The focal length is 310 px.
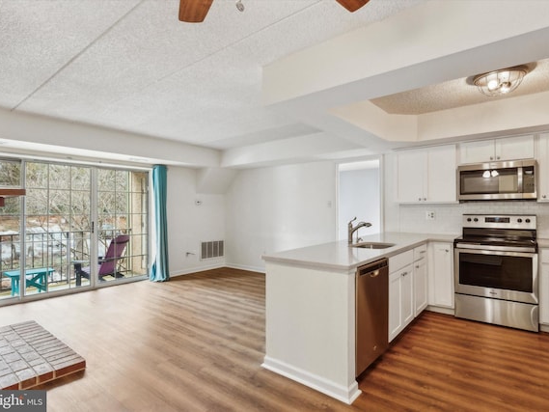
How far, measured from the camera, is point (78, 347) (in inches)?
121

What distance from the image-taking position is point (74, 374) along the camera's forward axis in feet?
8.49

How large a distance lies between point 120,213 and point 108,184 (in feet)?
1.82

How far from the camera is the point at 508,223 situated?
3.55 m

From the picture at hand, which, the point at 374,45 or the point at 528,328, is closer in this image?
the point at 374,45

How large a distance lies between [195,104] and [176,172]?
3065 mm

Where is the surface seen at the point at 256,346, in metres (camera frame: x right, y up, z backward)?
(-0.17, -1.35, -2.98)

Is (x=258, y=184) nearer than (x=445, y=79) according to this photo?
No

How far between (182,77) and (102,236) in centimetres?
386

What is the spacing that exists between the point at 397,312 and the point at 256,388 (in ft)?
4.83

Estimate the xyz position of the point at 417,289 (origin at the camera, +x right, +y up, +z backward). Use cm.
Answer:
(163, -95, -344)

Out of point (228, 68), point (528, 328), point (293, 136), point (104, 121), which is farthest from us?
point (293, 136)

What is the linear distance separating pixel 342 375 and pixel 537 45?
2.31 metres

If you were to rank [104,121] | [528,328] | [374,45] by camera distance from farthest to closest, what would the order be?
[104,121] > [528,328] > [374,45]

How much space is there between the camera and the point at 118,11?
1.86 m

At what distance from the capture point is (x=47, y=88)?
307 centimetres

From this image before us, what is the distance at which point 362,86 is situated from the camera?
6.97 ft

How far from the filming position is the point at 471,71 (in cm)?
191

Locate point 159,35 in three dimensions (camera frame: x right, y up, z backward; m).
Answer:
(-0.76, 1.14, -2.10)

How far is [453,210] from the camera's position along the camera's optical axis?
4.03 m

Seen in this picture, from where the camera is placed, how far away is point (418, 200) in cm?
405

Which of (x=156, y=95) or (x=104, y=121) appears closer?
(x=156, y=95)

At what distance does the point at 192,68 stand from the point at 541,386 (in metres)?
3.62
